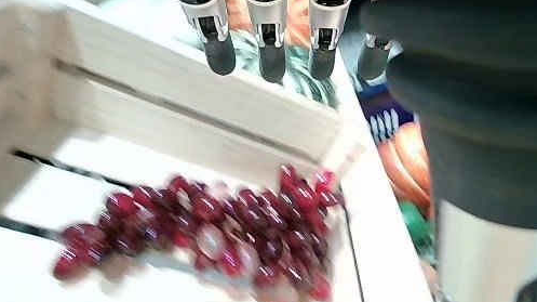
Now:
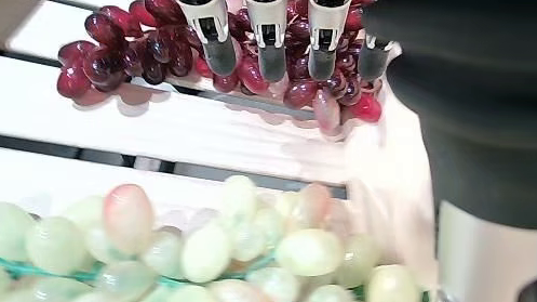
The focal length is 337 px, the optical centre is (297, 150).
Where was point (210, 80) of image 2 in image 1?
[186, 253]
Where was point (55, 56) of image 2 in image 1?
[48, 224]
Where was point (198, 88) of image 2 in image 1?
[173, 261]
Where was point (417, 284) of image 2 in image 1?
out of view
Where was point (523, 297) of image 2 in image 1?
on the gripper
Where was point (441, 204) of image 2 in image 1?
on the gripper
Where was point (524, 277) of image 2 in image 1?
on the gripper
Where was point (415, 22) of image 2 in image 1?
on the gripper
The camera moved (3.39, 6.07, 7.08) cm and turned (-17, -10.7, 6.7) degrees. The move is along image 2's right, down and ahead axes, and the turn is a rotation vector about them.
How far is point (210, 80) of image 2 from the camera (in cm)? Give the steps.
Same point in image 1: (186, 253)
Lens distortion: small
With the camera's turn undone = (186, 253) rotated by (17, 10.7, -6.7) degrees = (262, 156)
Disparity in y = 156 - 80 = 76 px
Pixels from centre = 156 - 150 = 6 px
Depth = (focal length * move down - pixels from centre * move ahead) / disparity = (337 * 6.07 - 6 * 7.08) / 76 = (2045.59 - 42.48) / 76 = 2003.11 / 76 = 26.4 cm
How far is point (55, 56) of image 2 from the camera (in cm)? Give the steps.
Same point in image 1: (48, 224)
Lens distortion: small
With the camera's turn undone = (48, 224) rotated by (17, 10.7, -6.7) degrees = (143, 142)
Disparity in x = 143 - 55 = 88 px
Pixels from centre = 143 - 297 = -154 px
Depth = (focal length * move right - pixels from centre * move ahead) / disparity = (337 * 3.39 - (-154) * 7.08) / 88 = (1142.43 - (-1090.32)) / 88 = 2232.75 / 88 = 25.4 cm
